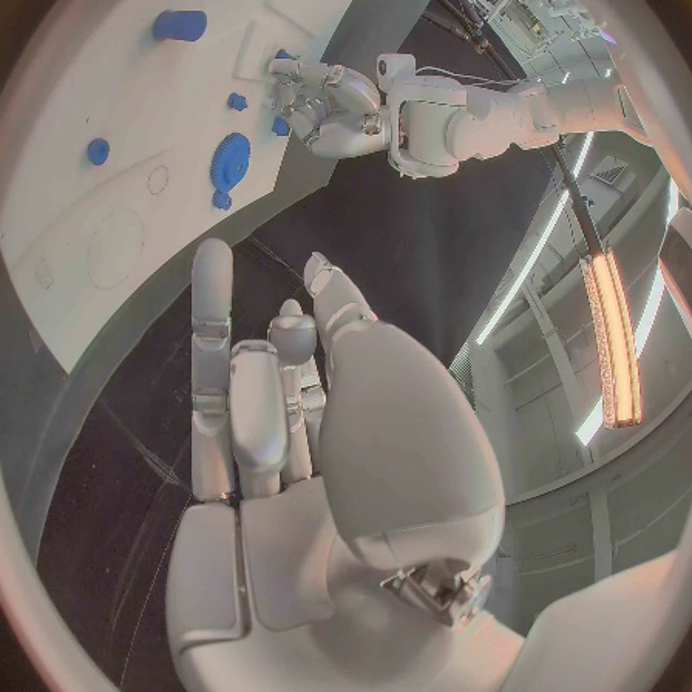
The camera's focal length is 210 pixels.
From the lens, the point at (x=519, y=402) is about 217.0 cm away.
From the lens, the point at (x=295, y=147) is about 32.8 cm away.
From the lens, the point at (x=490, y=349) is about 232.6 cm away.
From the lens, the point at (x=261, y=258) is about 90.6 cm away.
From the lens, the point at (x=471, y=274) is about 100.4 cm away.
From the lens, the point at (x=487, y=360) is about 215.3 cm away.
